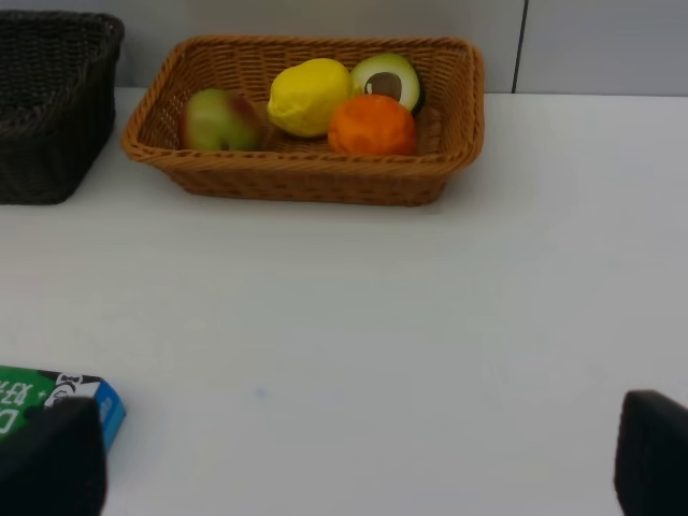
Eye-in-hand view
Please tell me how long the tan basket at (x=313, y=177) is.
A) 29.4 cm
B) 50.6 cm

A

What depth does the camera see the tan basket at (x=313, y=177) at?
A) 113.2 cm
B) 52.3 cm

B

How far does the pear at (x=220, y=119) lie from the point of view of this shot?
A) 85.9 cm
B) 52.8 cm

B

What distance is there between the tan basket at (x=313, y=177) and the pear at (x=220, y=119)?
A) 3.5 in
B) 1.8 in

A

